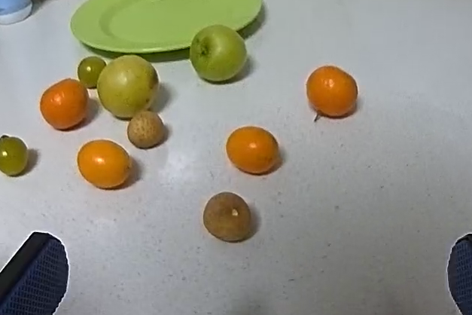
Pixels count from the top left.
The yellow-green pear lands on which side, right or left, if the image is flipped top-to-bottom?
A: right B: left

B

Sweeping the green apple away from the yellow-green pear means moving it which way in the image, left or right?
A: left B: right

B

